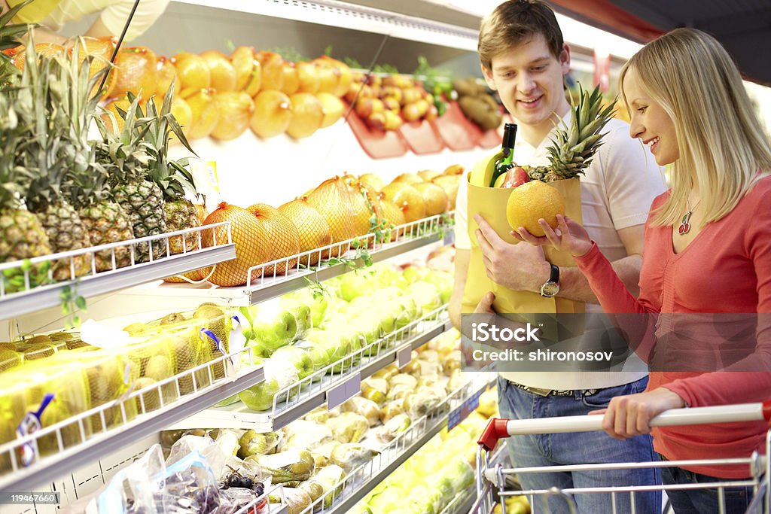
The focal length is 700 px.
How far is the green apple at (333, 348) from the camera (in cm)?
247.1
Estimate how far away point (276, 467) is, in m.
2.436
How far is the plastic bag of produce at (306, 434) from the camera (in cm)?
274.4
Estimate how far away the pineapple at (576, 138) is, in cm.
197.7
